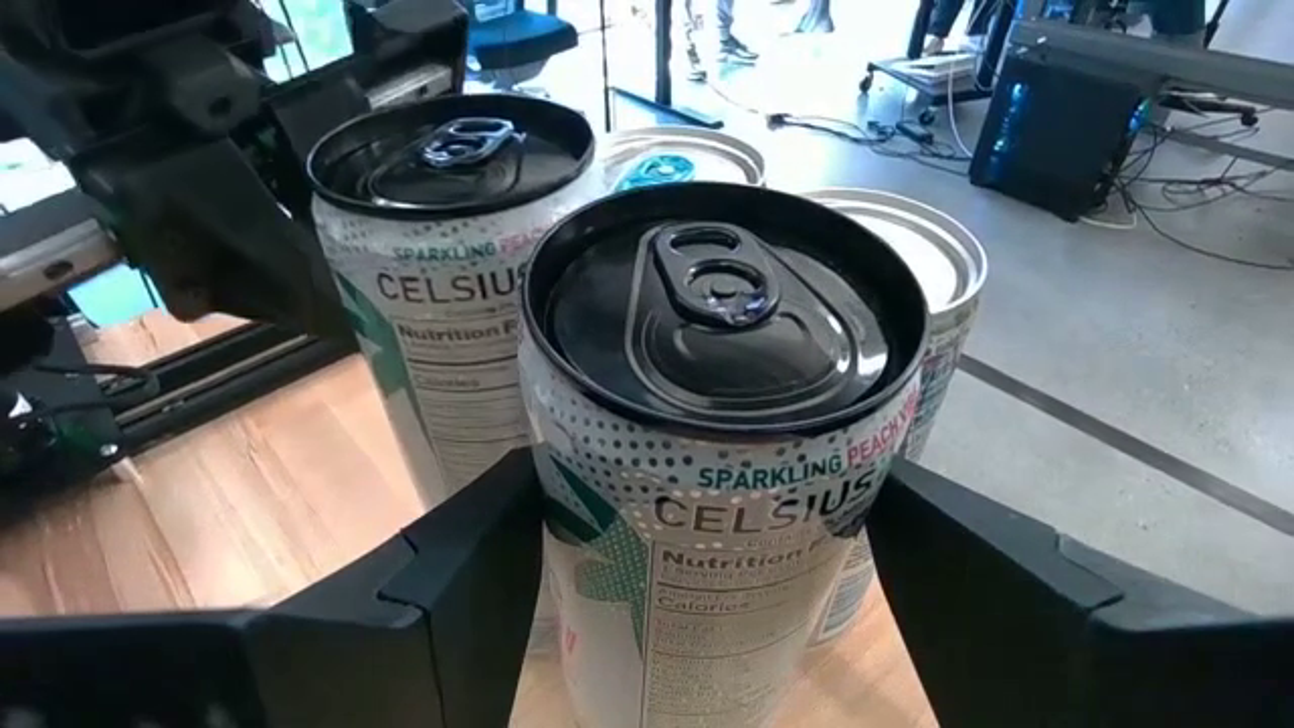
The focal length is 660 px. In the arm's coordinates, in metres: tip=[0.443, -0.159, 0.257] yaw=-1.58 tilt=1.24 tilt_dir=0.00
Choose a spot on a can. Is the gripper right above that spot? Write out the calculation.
Can: at (724, 310)
Spot straight below the gripper: (723, 474)
Offset right in the image ≈ -0.002 m
Offset up in the image ≈ -0.006 m (as if seen from straight overhead; perspective puts the point's pixel above the landing spot)
Image right, in the arm's axes = (cos(yaw), sin(yaw)) = (cos(-1.58), sin(-1.58)) = (-0.009, -1.000)
Image up, in the arm's axes = (-sin(yaw), cos(yaw)) = (1.000, -0.009)
Move = offset right × image right + offset up × image up = -0.002 × (-0.009, -1.000) + (-0.006) × (1.000, -0.009) = (-0.006, 0.002) m
Target = tip + move = (0.443, -0.159) + (-0.006, 0.002) = (0.437, -0.157) m
Length of the move = √((-0.006)² + 0.002²) = 0.006 m
Lined up (within 0.02 m)? 0.006 < 0.02, so yes
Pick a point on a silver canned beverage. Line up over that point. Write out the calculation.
Silver canned beverage: at (654, 154)
Spot straight below the gripper: (723, 474)
Offset right in the image ≈ -0.013 m
Offset up in the image ≈ 0.094 m
Image right, in the arm's axes = (cos(yaw), sin(yaw)) = (cos(-1.58), sin(-1.58)) = (-0.009, -1.000)
Image up, in the arm's axes = (-sin(yaw), cos(yaw)) = (1.000, -0.009)
Move = offset right × image right + offset up × image up = -0.013 × (-0.009, -1.000) + 0.094 × (1.000, -0.009) = (0.094, 0.012) m
Target = tip + move = (0.443, -0.159) + (0.094, 0.012) = (0.537, -0.147) m
Length of the move = √(0.094² + 0.012²) = 0.095 m
Lined up before the move (within 0.02 m)? 0.095 ≥ 0.02, so no
